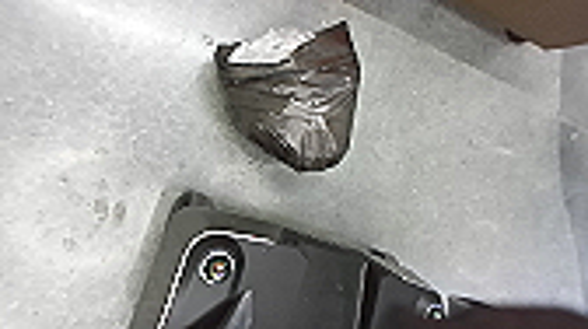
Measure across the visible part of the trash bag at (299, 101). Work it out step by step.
Actual size ~ 25.8 cm
Edge pixels: (234, 115), (354, 91)
Size in pixels = sqrt((354 - 234)**2 + (115 - 91)**2) = 122 px
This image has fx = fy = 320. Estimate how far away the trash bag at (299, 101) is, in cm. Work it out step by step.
Depth = focal length * actual size / size in pixels = 320 * 25.8 / 122 = 67.7 cm
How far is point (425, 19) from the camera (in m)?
1.07
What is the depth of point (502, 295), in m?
1.38
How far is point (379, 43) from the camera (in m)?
1.00
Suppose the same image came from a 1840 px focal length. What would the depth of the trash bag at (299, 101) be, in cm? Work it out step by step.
Depth = focal length * actual size / size in pixels = 1840 * 25.8 / 122 = 389.1 cm
